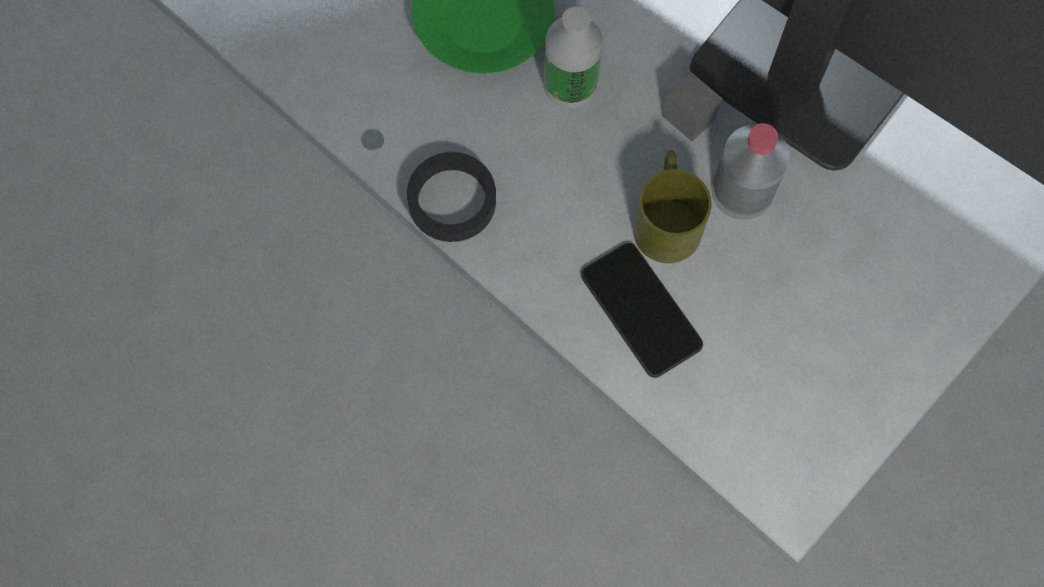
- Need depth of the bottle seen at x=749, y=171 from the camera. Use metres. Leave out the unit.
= 1.49
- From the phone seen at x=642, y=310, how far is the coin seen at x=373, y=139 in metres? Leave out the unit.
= 0.36
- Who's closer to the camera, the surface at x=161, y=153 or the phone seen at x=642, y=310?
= phone seen at x=642, y=310
